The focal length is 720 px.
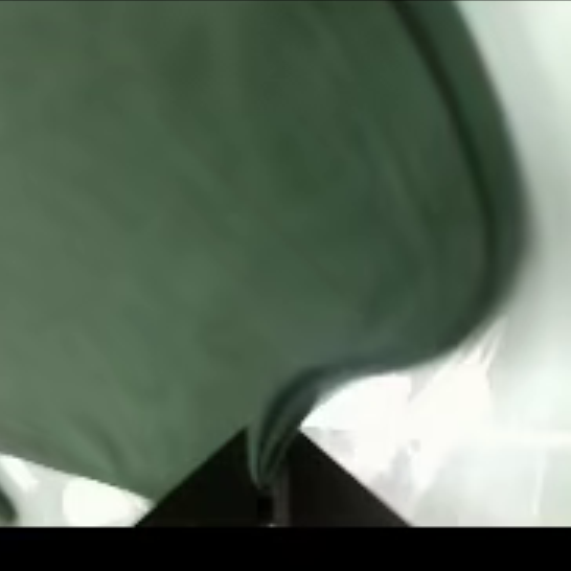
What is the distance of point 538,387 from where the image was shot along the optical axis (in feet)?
0.592

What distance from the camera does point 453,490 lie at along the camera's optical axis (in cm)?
21.6

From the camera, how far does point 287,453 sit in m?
0.169

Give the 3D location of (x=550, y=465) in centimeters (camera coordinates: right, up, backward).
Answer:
(6.9, -4.7, -18.9)

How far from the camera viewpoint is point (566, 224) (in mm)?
154

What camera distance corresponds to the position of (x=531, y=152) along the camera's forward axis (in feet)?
0.493

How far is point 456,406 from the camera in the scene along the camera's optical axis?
19.9cm

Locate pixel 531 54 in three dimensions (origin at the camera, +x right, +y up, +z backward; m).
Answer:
(0.047, 0.044, -0.140)

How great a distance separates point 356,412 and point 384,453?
0.052 feet

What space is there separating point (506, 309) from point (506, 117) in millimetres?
47

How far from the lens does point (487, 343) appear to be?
182 millimetres

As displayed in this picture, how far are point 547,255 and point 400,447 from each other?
0.085 meters

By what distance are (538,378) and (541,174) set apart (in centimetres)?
5.4

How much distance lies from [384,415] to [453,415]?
2.4cm

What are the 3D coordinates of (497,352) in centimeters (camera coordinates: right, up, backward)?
(5.3, -1.7, -18.2)

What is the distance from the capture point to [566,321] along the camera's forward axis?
166 millimetres

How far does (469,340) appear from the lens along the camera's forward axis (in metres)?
0.185

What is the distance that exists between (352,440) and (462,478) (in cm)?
3.7
